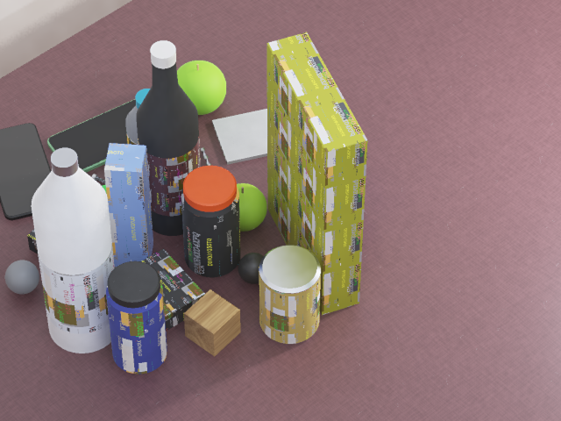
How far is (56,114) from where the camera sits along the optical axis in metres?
2.73

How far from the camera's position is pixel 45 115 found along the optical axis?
2724 mm

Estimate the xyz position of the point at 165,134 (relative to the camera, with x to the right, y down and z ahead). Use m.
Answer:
(-0.140, -0.092, 2.443)

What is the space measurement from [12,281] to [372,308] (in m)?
0.45

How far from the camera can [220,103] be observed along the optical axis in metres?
2.71

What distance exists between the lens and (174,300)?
2.48 metres

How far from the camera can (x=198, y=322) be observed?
2.44m

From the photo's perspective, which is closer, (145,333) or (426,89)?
(145,333)

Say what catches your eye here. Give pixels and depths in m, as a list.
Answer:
- phone [20,169]: 2.650 m
- tile [243,136]: 2.692 m

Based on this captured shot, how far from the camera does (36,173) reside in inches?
104.16

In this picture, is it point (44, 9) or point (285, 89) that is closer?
point (285, 89)

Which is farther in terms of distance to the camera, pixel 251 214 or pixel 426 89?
pixel 426 89

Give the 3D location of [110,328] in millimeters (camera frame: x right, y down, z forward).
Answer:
(-204, 141, 2413)

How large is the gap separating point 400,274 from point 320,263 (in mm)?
151

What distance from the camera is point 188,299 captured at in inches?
97.76

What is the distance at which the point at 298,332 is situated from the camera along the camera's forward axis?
245.6 cm

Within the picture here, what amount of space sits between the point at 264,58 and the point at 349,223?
0.48 m

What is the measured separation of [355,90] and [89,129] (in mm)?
367
